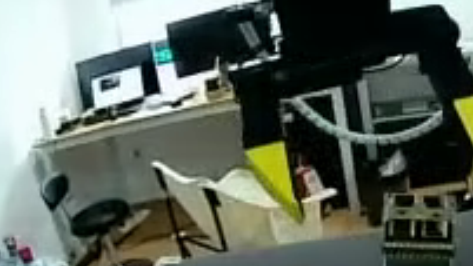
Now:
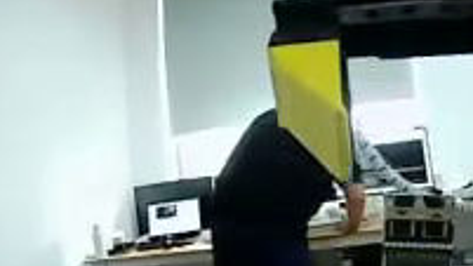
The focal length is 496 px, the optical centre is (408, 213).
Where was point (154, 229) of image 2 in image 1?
[98, 102]
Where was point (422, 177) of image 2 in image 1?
hidden
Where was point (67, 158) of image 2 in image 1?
[8, 48]
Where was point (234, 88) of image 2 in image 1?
out of view
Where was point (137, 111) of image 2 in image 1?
out of view
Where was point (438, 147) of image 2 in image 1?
hidden
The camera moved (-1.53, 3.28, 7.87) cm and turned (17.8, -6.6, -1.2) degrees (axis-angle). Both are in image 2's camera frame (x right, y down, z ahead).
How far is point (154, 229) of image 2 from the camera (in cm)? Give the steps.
Match in image 1: (98, 102)
Lens distortion: too large to triangulate
Depth by eye ≈ 274.7 cm
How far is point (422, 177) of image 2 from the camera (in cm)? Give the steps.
Match in image 1: hidden, so can't triangulate
Depth by eye ≈ 279.6 cm
